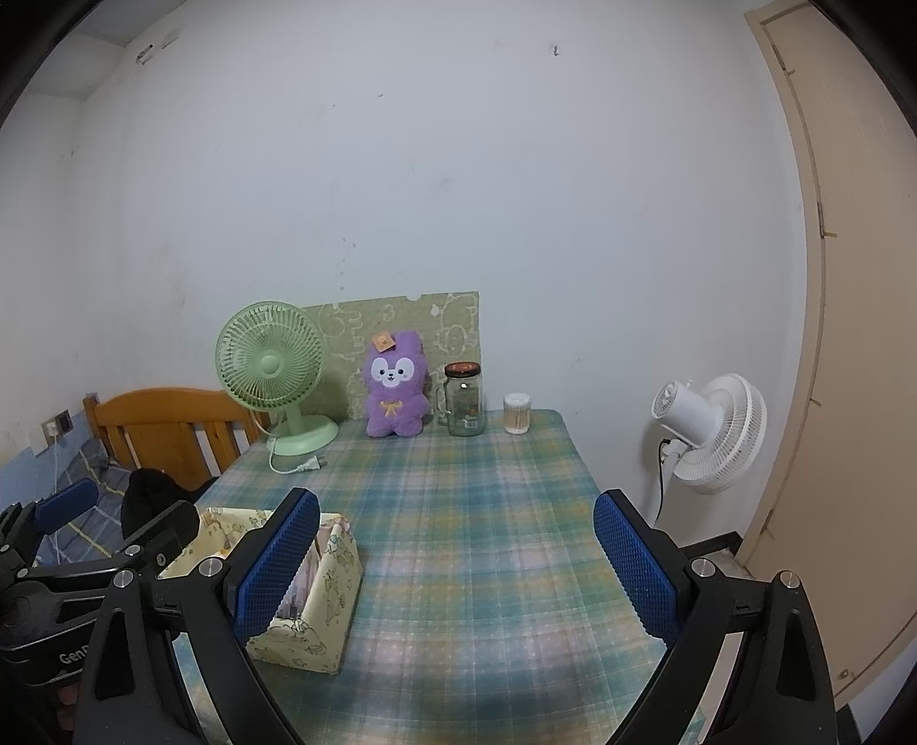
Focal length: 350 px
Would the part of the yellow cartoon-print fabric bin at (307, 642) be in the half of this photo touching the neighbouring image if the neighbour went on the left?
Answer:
Yes.
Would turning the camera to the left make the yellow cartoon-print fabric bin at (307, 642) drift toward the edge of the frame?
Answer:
No.
